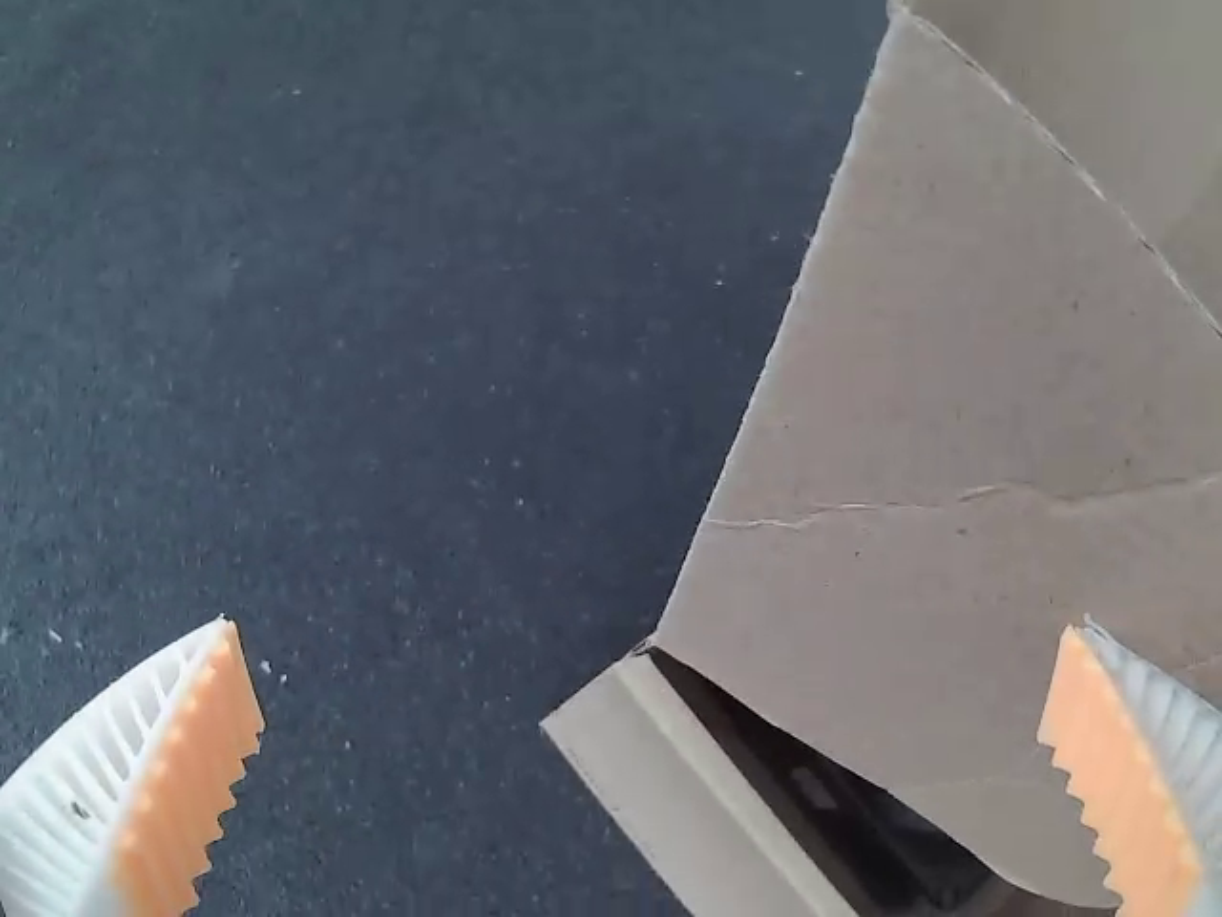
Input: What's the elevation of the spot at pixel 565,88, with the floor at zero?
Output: roughly 0.000 m
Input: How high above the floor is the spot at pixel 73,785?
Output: roughly 0.143 m
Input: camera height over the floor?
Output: roughly 0.253 m
